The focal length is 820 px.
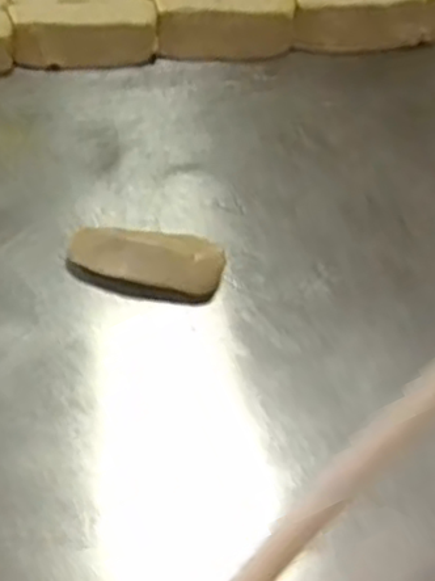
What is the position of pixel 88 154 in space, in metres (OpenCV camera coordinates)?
(-0.101, -0.105, 0.634)

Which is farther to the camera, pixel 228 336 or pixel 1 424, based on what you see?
pixel 228 336

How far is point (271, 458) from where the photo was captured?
20.16 inches

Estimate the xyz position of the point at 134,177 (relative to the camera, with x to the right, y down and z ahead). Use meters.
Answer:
(-0.065, -0.085, 0.628)

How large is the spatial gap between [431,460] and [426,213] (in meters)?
0.194

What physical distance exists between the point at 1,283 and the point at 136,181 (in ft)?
0.434

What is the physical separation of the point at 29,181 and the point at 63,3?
0.155 metres

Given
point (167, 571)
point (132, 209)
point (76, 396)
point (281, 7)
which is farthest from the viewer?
point (281, 7)

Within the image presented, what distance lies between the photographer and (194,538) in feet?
1.569

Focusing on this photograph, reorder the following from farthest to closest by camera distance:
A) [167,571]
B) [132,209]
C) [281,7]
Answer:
[281,7]
[132,209]
[167,571]

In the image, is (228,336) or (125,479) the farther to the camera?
(228,336)

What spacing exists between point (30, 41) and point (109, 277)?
0.748 feet

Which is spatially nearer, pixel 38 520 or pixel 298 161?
pixel 38 520

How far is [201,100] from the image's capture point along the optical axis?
0.678 metres

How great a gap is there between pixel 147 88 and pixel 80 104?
0.057 m

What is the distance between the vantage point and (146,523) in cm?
48.1

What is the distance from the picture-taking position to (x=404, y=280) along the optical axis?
1.941ft

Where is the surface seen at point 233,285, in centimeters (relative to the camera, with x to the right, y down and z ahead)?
(1.0, -0.3, 58.3)

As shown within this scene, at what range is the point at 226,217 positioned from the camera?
2.030ft

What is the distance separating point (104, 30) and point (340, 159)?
21.2cm

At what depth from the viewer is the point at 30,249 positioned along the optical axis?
0.588 meters

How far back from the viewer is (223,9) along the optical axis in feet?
2.210

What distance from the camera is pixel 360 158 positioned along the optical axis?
25.76 inches
